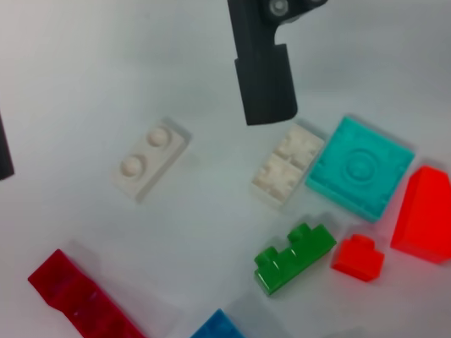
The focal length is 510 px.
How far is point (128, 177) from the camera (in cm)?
20.1
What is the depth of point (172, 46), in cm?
23.2
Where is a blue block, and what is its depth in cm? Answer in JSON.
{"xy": [361, 166], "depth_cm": 20.2}
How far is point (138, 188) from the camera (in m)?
0.20
